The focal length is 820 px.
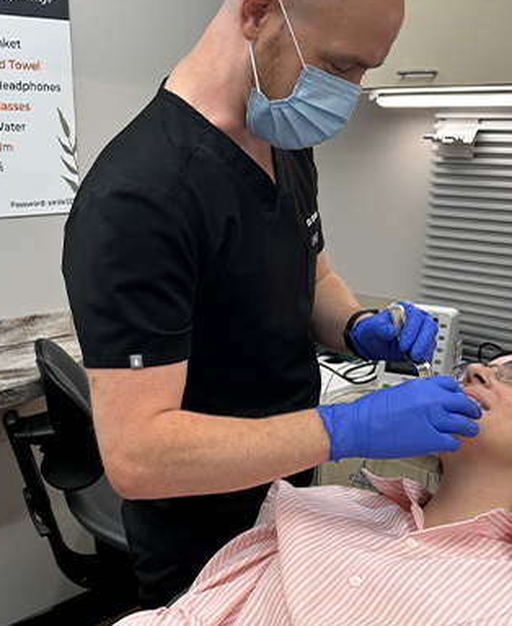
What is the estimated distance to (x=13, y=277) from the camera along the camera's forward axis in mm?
2358

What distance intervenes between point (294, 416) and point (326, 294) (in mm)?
500

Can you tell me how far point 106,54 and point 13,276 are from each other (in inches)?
27.8

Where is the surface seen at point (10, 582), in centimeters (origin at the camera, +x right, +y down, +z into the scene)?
(-75, 82, 244)

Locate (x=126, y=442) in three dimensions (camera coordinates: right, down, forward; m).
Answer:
(-0.17, 0.17, 1.07)

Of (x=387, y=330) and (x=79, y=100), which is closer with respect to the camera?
(x=387, y=330)

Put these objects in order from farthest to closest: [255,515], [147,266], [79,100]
1. [79,100]
2. [255,515]
3. [147,266]

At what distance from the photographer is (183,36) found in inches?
105

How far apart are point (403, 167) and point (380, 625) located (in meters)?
1.72

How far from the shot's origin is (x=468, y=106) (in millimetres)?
2276

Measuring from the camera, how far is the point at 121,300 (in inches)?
42.0

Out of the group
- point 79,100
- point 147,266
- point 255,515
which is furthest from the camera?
point 79,100

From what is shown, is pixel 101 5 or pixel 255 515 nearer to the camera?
pixel 255 515

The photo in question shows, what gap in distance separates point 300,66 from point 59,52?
138cm

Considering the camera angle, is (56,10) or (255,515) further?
(56,10)

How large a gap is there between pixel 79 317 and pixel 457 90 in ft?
4.22

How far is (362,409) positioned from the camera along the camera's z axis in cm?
116

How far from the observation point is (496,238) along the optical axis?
2.27 m

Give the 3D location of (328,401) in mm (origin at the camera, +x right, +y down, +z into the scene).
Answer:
(188, 231, 2102)

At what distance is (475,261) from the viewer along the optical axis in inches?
91.8

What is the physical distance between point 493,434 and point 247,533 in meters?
0.42

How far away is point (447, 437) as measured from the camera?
1.11m

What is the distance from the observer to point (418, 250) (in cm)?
251
